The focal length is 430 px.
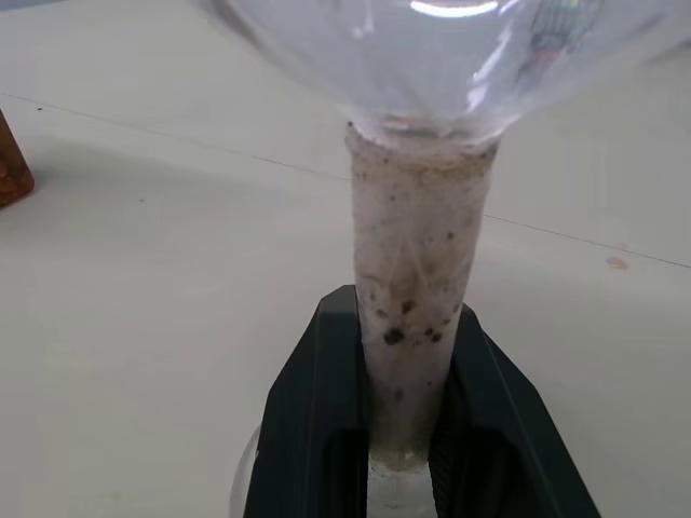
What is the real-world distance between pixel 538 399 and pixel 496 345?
11 millimetres

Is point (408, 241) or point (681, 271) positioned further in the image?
point (681, 271)

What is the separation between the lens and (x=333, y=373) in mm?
63

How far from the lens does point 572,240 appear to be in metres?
0.162

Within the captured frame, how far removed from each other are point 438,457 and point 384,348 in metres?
0.022

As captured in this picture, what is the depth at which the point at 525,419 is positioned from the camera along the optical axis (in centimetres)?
6.0

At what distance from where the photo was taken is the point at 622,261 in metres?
0.152

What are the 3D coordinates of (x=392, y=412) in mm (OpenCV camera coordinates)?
(8, 23, 65)

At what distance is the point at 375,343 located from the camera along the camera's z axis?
61 mm

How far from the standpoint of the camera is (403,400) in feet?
0.208

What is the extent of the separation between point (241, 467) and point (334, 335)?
0.152 ft

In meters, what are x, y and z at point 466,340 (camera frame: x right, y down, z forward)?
(0.022, 0.014, 0.072)

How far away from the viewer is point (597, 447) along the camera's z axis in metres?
0.090

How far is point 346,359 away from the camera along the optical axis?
6.6 cm

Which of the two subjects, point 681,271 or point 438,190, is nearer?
point 438,190

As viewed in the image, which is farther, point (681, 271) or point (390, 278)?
point (681, 271)

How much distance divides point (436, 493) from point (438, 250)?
0.143ft

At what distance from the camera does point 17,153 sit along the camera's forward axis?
0.177m

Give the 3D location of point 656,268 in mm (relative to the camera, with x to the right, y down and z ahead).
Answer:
(113, 3, 150)

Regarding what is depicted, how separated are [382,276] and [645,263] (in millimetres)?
142
